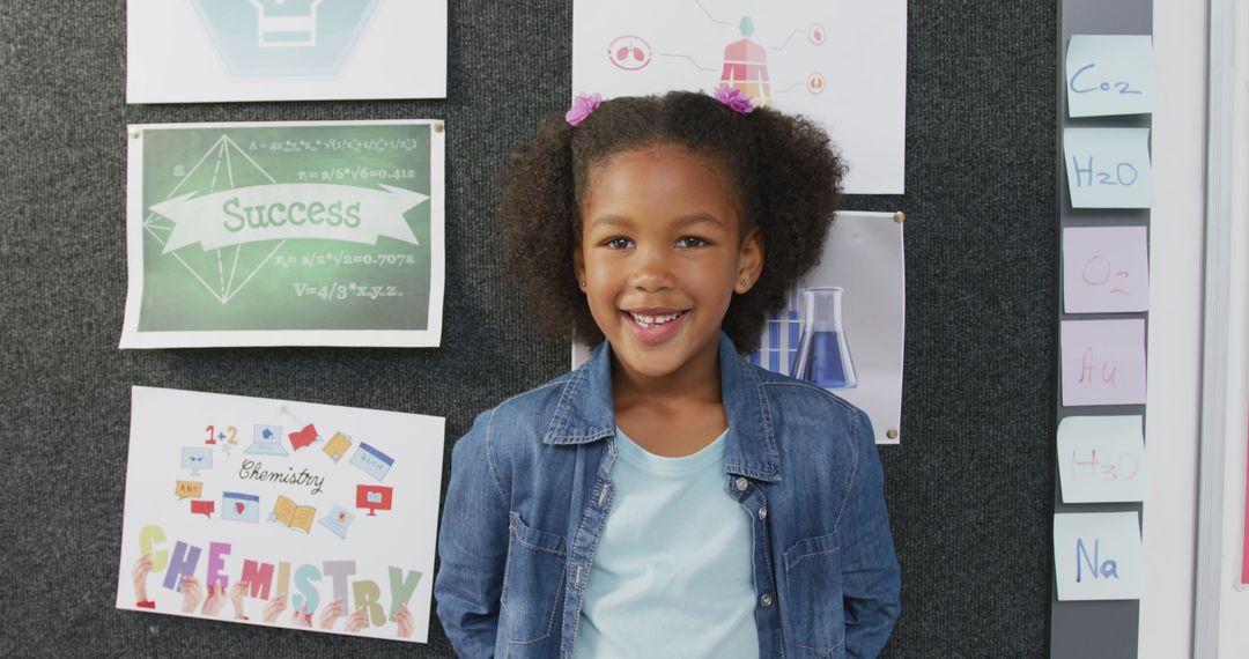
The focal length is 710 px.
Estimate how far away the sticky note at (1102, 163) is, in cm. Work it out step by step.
Edge pixels: (1065, 169), (1151, 169)
Real span: about 9.4 cm
Apparent span = 1151 - 1065 = 86 px
Depth = focal length * real span / apparent span = 710 * 9.4 / 86 = 77.6 cm
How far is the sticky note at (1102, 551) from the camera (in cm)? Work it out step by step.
Edge pixels: (1097, 512), (1097, 601)
Real span: about 9.9 cm
Apparent span = 601 - 512 = 89 px
Depth = focal length * real span / apparent span = 710 * 9.9 / 89 = 79.0 cm
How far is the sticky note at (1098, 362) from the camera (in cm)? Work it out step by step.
Edge pixels: (1103, 319), (1103, 405)
Real span: about 9.6 cm
Apparent span = 405 - 319 = 86 px
Depth = focal length * real span / apparent span = 710 * 9.6 / 86 = 79.3 cm
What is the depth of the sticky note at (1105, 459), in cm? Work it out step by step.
Edge pixels: (1057, 459), (1144, 459)
Real span: about 9.7 cm
Apparent span = 1144 - 1057 = 87 px
Depth = focal length * real span / apparent span = 710 * 9.7 / 87 = 79.2 cm
